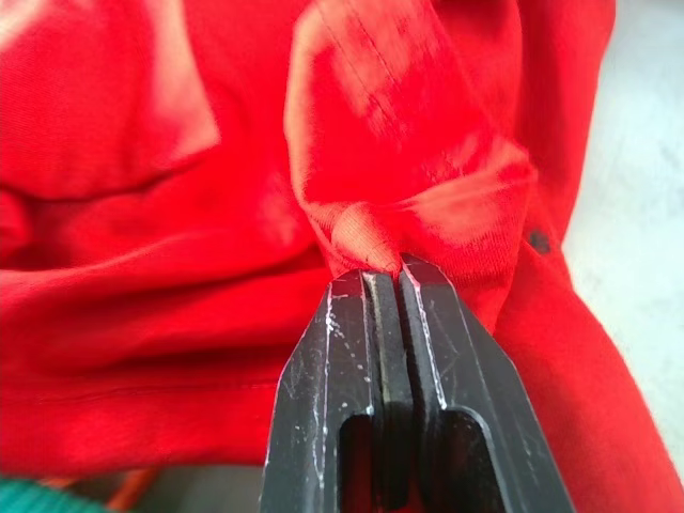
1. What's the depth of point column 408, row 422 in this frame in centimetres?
6.0 cm
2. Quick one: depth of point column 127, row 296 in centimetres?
9.5 cm
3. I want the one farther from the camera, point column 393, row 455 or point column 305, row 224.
point column 305, row 224
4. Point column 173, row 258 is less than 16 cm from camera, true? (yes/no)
yes
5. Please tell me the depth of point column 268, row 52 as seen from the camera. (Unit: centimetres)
12.4 cm
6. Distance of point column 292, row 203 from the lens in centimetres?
11.4 cm
